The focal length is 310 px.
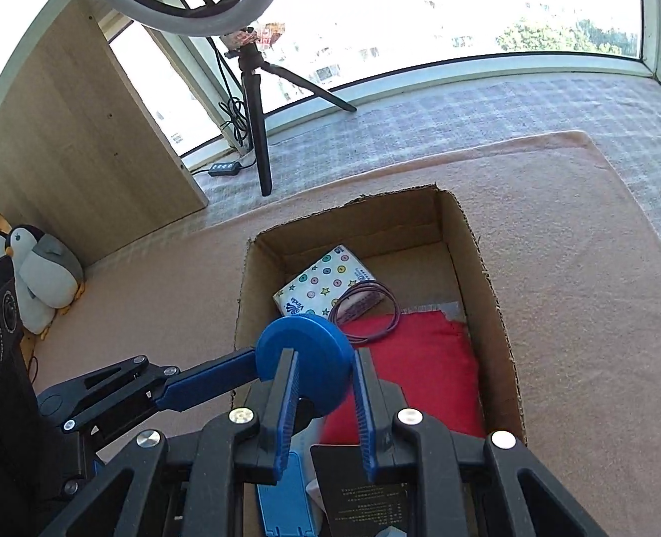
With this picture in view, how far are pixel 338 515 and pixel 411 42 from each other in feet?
1.91

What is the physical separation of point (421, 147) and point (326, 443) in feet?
1.08

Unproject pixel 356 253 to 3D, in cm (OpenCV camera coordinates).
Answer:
(2.3, -1.3, 27.6)

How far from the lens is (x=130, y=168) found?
0.38 meters

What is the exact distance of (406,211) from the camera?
240mm

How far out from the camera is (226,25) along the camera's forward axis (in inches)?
9.15

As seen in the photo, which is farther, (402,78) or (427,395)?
(402,78)

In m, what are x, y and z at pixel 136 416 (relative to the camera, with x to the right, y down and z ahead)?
(-0.095, 0.072, 0.116)

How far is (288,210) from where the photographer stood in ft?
1.18

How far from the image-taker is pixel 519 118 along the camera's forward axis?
12.52 inches

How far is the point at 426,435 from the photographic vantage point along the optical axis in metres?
0.07

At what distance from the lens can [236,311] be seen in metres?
0.31

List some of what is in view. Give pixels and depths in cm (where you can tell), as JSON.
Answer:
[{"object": "round blue lid-like disc", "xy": [305, 361]}, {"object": "ring-light tripod", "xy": [258, 131]}, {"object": "wooden board", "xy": [83, 131], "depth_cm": 32.1}, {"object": "open cardboard box", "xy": [243, 292], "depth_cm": 22.9}, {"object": "red pouch", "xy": [423, 361], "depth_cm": 17.7}, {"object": "black card box", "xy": [363, 505], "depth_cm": 14.1}]

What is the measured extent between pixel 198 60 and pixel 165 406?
1.471 feet

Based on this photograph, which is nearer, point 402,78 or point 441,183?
point 441,183

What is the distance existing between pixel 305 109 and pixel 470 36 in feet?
1.03

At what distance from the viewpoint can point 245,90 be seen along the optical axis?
1.065ft
